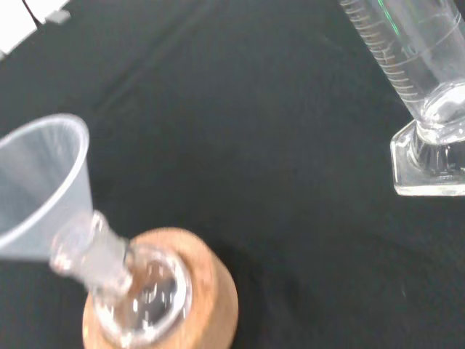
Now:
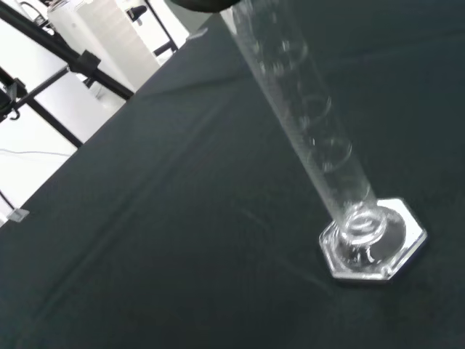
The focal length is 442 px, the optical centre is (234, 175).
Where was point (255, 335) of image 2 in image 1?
[332, 140]
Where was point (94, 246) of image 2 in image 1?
[154, 56]
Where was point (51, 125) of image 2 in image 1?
out of view
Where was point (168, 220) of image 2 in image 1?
[234, 39]
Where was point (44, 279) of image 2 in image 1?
[102, 80]
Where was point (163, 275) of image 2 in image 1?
[233, 87]
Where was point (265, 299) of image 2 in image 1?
[343, 113]
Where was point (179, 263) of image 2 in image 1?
[250, 78]
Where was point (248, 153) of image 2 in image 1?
out of view
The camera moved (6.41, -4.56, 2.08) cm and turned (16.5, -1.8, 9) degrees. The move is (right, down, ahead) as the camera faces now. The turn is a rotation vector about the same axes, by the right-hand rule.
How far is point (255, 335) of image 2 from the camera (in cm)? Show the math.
Match in image 1: (332, 140)
Lens distortion: small
With the camera's turn undone = (332, 140) rotated by (-16.5, 1.8, -9) degrees = (352, 252)
Shift in x = 352 - 255 = 97 px
Pixels from centre = 352 - 234 = 118 px
Depth = (focal length · move right - pixels from centre · move ahead) / shift = (442 · 6.41 - 118 · 2.08) / 97 = (2833.22 - 245.44) / 97 = 2587.78 / 97 = 26.7 cm
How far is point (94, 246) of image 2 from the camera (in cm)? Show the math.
Match in image 1: (154, 56)
Lens distortion: small
With the camera's turn undone = (154, 56) rotated by (-16.5, 1.8, -9) degrees = (163, 198)
Shift in x = 163 - 94 = 69 px
Pixels from centre = 163 - 234 = -71 px
Depth = (focal length · move right - pixels from centre · move ahead) / shift = (442 · 6.41 - (-71) · 2.08) / 69 = (2833.22 - (-147.68)) / 69 = 2980.9 / 69 = 43.2 cm
